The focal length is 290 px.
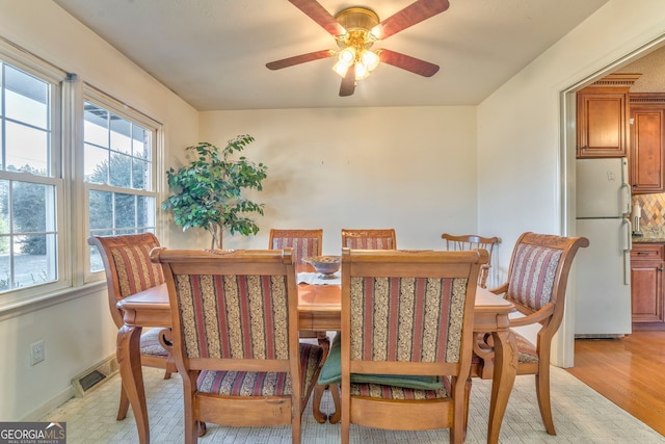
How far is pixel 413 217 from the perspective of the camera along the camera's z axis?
3.45 m

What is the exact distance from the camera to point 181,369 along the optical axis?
3.54 ft

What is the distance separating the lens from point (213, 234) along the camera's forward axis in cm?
311

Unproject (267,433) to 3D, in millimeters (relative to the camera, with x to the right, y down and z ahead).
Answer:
(-343, 1113, 1510)

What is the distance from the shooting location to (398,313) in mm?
999

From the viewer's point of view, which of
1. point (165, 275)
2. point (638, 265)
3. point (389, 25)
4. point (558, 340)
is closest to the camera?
point (165, 275)

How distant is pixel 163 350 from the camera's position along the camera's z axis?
1.48 meters

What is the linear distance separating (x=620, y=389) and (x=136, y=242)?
127 inches

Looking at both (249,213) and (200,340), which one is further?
(249,213)

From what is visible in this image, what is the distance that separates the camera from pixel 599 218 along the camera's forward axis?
247cm

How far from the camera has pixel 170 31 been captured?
2014 mm

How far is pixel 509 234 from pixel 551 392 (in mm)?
1382

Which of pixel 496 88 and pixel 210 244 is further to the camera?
pixel 210 244

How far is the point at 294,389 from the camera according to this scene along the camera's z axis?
1070 millimetres

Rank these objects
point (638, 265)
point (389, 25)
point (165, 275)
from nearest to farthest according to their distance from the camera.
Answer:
point (165, 275) → point (389, 25) → point (638, 265)

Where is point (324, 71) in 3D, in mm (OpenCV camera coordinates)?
(-69, -1341, 2547)

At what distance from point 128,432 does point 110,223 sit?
1487 millimetres

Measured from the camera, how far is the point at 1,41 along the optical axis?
1.47m

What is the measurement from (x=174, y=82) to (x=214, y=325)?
269 cm

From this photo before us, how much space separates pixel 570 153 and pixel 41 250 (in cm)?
361

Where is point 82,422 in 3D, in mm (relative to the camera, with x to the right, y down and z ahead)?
(-1362, 1093, 1560)

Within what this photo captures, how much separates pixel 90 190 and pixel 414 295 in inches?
91.3
